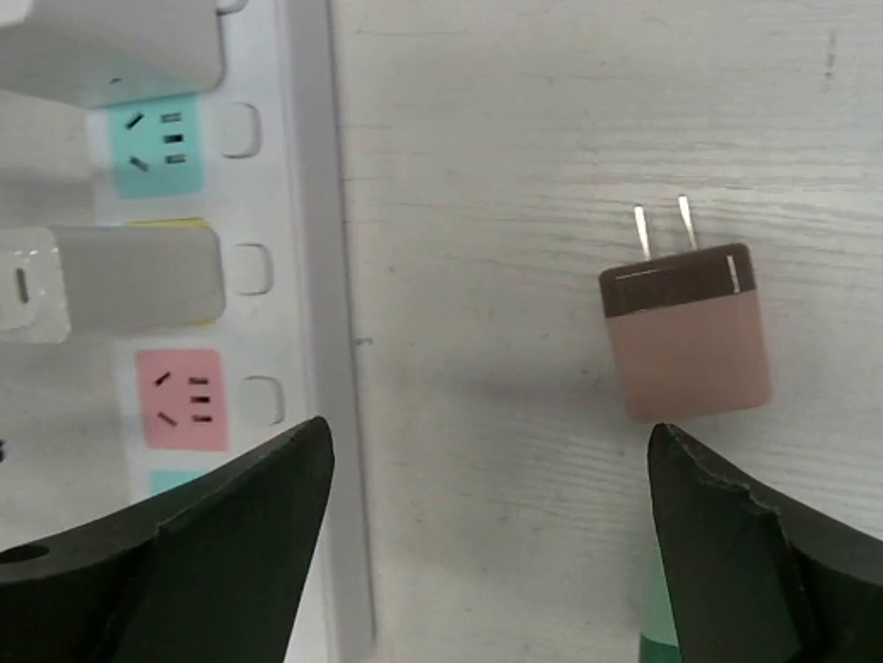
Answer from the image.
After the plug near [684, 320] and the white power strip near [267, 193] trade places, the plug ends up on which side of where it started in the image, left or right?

left

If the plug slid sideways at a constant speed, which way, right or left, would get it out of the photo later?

left

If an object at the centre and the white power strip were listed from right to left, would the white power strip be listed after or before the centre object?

after

